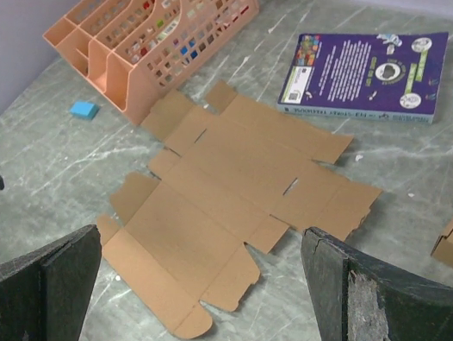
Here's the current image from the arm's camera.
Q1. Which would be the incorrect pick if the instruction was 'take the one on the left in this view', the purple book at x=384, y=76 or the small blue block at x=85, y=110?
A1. The purple book.

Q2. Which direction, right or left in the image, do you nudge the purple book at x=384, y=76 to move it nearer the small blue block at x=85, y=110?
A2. Left.

